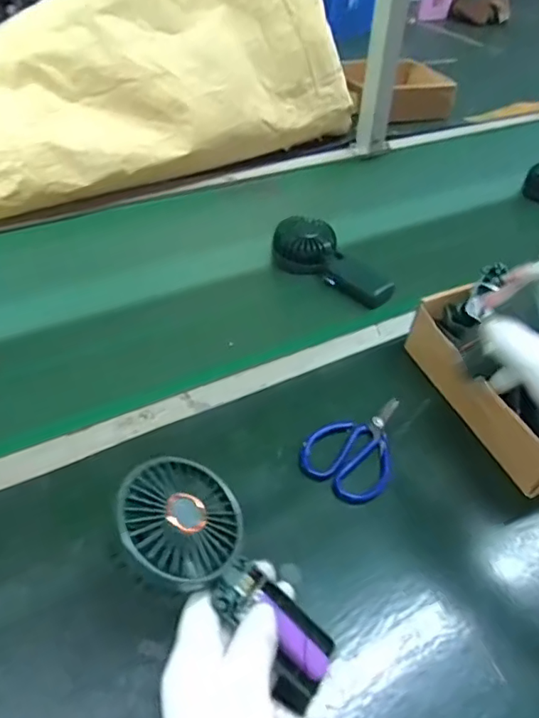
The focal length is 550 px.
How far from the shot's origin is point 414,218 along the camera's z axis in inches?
45.24

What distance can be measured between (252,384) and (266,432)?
66 mm

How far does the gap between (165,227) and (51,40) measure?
1.017 feet

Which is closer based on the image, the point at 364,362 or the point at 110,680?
the point at 110,680

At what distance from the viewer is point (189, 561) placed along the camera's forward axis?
34.4cm

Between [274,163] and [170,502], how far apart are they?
2.336 feet

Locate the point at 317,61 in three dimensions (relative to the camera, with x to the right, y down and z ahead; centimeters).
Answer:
(8.3, -51.2, 94.2)

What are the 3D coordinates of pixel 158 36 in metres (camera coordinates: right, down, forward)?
(-0.168, -0.490, 0.832)

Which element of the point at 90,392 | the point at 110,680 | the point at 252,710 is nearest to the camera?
the point at 252,710

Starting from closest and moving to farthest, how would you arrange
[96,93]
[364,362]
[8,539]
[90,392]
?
[8,539], [364,362], [96,93], [90,392]

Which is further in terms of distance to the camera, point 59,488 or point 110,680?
point 59,488

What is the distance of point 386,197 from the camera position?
1157mm

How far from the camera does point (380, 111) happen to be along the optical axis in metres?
0.952

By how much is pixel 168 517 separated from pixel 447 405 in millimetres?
330

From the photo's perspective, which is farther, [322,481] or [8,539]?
[322,481]

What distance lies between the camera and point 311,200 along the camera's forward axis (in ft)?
4.073

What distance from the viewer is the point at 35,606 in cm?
40.7

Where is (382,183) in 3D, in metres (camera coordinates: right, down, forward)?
(0.236, -0.368, 1.145)

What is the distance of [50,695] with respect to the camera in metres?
0.370

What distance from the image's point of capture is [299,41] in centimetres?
91.9

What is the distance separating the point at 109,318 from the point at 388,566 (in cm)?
66.5

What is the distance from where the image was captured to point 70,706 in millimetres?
366

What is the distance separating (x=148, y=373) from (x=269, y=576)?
0.639 m
